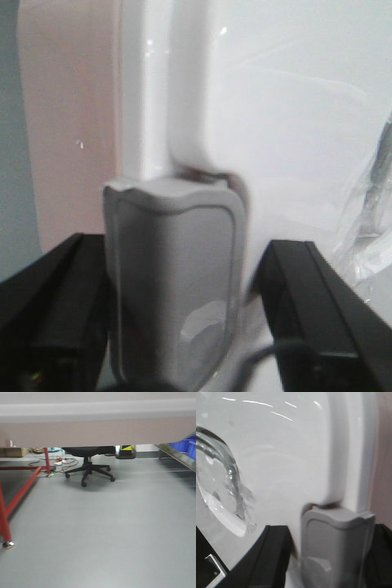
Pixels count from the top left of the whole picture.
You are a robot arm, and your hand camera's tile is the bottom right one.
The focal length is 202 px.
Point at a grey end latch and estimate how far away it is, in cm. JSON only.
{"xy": [334, 547], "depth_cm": 8.3}
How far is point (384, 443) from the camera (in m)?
0.08
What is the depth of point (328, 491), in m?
0.09
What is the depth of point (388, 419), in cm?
7.9
